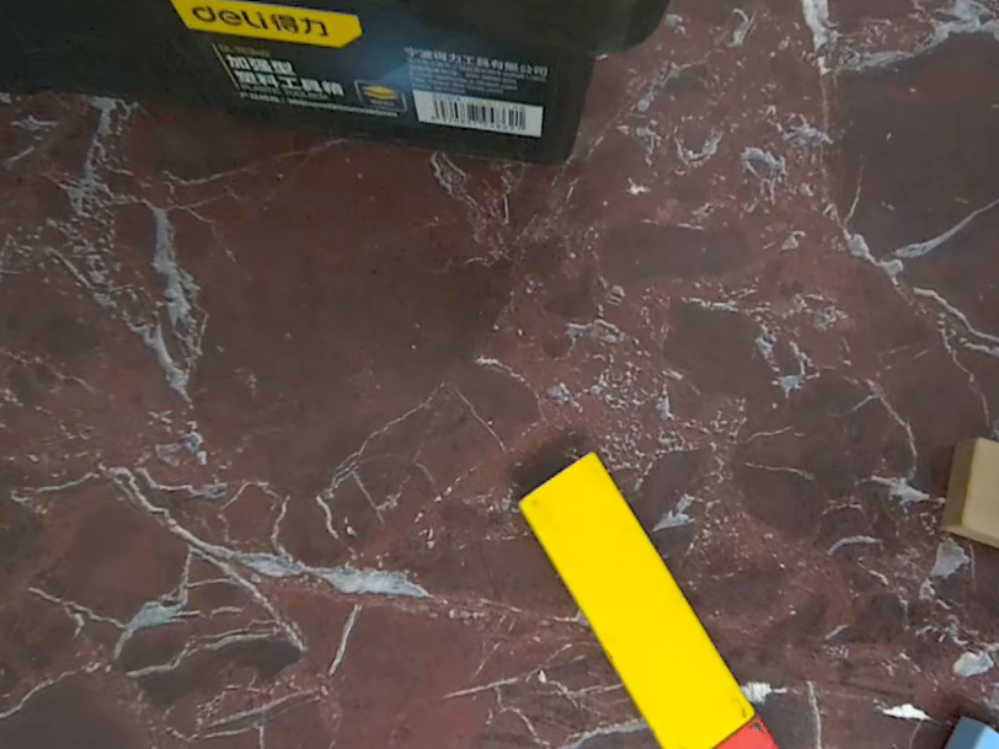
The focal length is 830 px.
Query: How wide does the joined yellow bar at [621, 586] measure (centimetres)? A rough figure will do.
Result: 3 cm
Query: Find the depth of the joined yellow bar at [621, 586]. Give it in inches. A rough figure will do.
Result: 10 in
